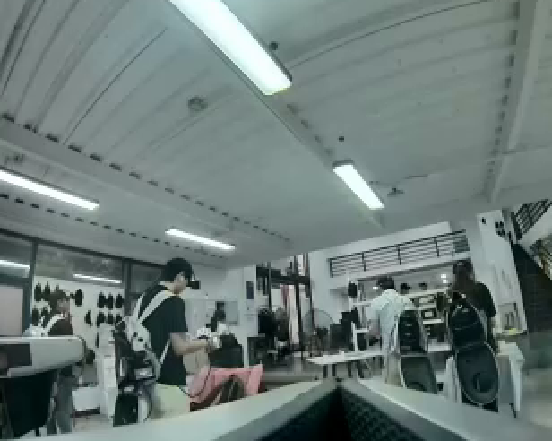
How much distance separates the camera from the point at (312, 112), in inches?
~92.7 in
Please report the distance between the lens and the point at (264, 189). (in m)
~3.663 m
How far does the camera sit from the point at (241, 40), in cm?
~133.5 cm
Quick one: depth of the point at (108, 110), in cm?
~223.1 cm
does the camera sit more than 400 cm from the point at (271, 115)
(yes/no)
no
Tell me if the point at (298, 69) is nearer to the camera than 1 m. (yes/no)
no
